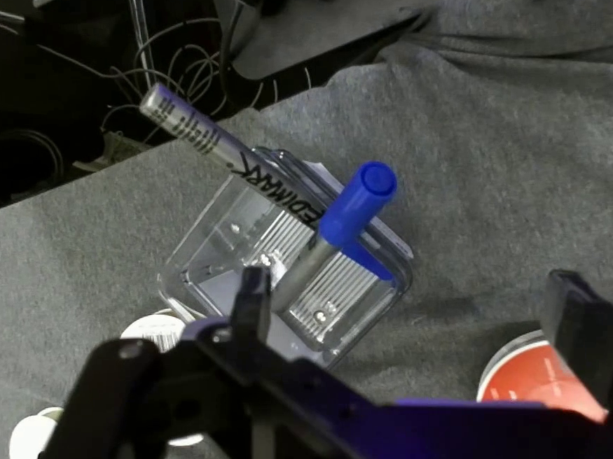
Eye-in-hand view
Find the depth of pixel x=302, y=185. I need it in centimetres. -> about 25 cm
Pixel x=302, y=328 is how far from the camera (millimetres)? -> about 316 mm
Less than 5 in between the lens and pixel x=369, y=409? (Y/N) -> Y
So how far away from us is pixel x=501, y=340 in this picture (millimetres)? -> about 307 mm
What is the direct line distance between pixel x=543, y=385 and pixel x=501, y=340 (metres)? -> about 0.03 m
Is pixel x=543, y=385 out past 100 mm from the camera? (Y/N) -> Y
